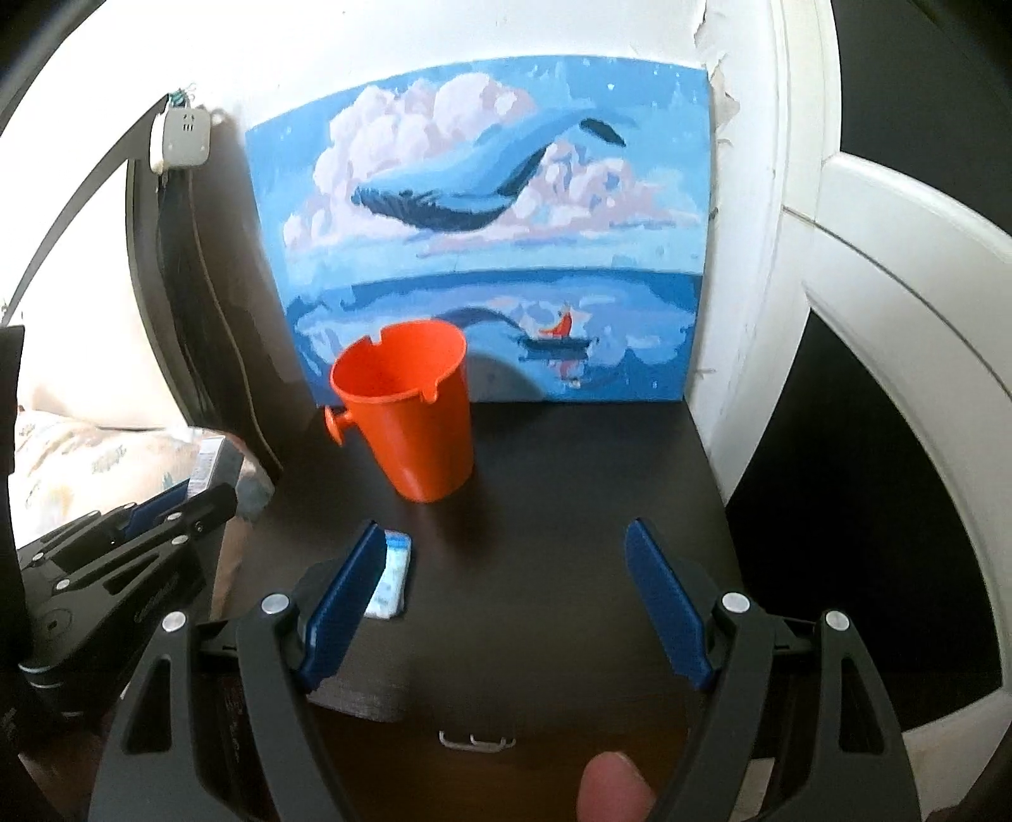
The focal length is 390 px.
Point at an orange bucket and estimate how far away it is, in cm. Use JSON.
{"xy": [419, 406], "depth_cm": 29.2}
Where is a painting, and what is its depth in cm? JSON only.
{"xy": [525, 201], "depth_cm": 33.1}
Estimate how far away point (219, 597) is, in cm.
29.9
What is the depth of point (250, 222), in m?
0.37
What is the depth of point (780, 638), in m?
0.06
